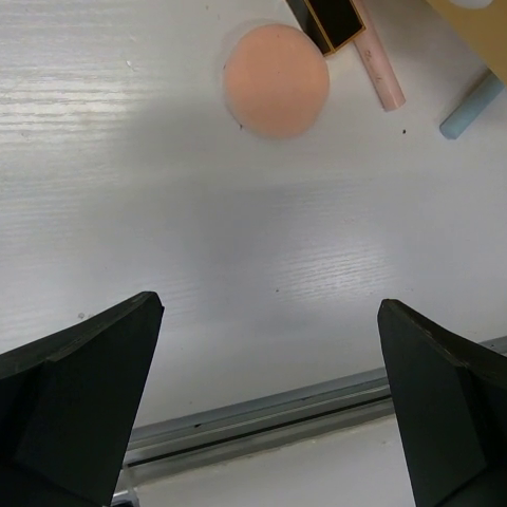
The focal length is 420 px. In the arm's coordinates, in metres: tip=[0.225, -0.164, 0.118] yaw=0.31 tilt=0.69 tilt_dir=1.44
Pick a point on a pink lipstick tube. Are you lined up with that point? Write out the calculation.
Pink lipstick tube: at (379, 74)
Where the gripper would land if lowered vertically: (214, 240)
Error right in the image ≈ 0.098 m
Error up in the image ≈ 0.095 m
Image right, in the arm's axes = (cos(yaw), sin(yaw)) = (cos(0.31), sin(0.31)) = (0.952, 0.305)
Image up, in the arm's axes = (-sin(yaw), cos(yaw)) = (-0.305, 0.952)
Move = error right * image right + error up * image up = 0.098 * (0.952, 0.305) + 0.095 * (-0.305, 0.952) = (0.064, 0.120) m
New position = tip + move = (0.225, -0.164) + (0.064, 0.120) = (0.289, -0.044) m
Length of the move = sqrt(0.064^2 + 0.120^2) = 0.136 m
Lined up (within 0.02 m)? 0.136 >= 0.02, so no
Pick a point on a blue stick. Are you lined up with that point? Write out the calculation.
Blue stick: at (471, 106)
Where the gripper would land if lowered vertically: (214, 240)
Error right in the image ≈ 0.166 m
Error up in the image ≈ 0.080 m
Image right, in the arm's axes = (cos(yaw), sin(yaw)) = (cos(0.31), sin(0.31)) = (0.952, 0.305)
Image up, in the arm's axes = (-sin(yaw), cos(yaw)) = (-0.305, 0.952)
Move = error right * image right + error up * image up = 0.166 * (0.952, 0.305) + 0.080 * (-0.305, 0.952) = (0.134, 0.127) m
New position = tip + move = (0.225, -0.164) + (0.134, 0.127) = (0.359, -0.037) m
Length of the move = sqrt(0.134^2 + 0.127^2) = 0.185 m
Lined up (within 0.02 m)? 0.185 >= 0.02, so no
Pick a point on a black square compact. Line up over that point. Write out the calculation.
Black square compact: at (332, 21)
Where the gripper would land if lowered vertically: (214, 240)
Error right in the image ≈ 0.059 m
Error up in the image ≈ 0.116 m
Image right, in the arm's axes = (cos(yaw), sin(yaw)) = (cos(0.31), sin(0.31)) = (0.952, 0.305)
Image up, in the arm's axes = (-sin(yaw), cos(yaw)) = (-0.305, 0.952)
Move = error right * image right + error up * image up = 0.059 * (0.952, 0.305) + 0.116 * (-0.305, 0.952) = (0.021, 0.128) m
New position = tip + move = (0.225, -0.164) + (0.021, 0.128) = (0.246, -0.036) m
Length of the move = sqrt(0.021^2 + 0.128^2) = 0.130 m
Lined up to begin with (within 0.02 m)? 0.130 >= 0.02, so no
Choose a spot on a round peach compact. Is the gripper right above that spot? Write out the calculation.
Round peach compact: at (276, 82)
Where the gripper would land if lowered vertically: (214, 240)
Error right in the image ≈ 0.034 m
Error up in the image ≈ 0.087 m
Image right, in the arm's axes = (cos(yaw), sin(yaw)) = (cos(0.31), sin(0.31)) = (0.952, 0.305)
Image up, in the arm's axes = (-sin(yaw), cos(yaw)) = (-0.305, 0.952)
Move = error right * image right + error up * image up = 0.034 * (0.952, 0.305) + 0.087 * (-0.305, 0.952) = (0.006, 0.093) m
New position = tip + move = (0.225, -0.164) + (0.006, 0.093) = (0.231, -0.071) m
Length of the move = sqrt(0.006^2 + 0.093^2) = 0.093 m
Lined up (within 0.02 m)? 0.093 >= 0.02, so no
